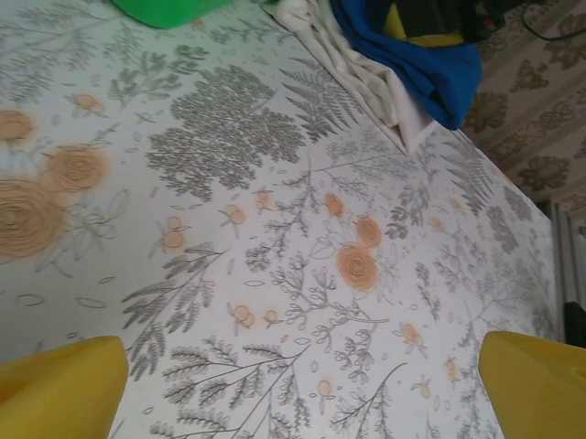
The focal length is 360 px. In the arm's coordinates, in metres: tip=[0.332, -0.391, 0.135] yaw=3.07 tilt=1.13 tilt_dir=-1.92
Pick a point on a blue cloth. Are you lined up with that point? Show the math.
Blue cloth: at (442, 77)
Spot straight below the gripper: (186, 403)
Offset right in the image ≈ 0.173 m
Offset up in the image ≈ 0.280 m
Image right, in the arm's axes = (cos(yaw), sin(yaw)) = (cos(3.07), sin(3.07)) = (-0.997, 0.072)
Image up, in the arm's axes = (-sin(yaw), cos(yaw)) = (-0.072, -0.997)
Move = offset right · image right + offset up · image up = 0.173 · (-0.997, 0.072) + 0.280 · (-0.072, -0.997) = (-0.193, -0.267) m
Target = tip + move = (0.332, -0.391) + (-0.193, -0.267) = (0.139, -0.658) m
Distance to move = √((-0.193)² + (-0.267)²) = 0.329 m
Lined up (within 0.02 m)? 0.329 ≥ 0.02, so no
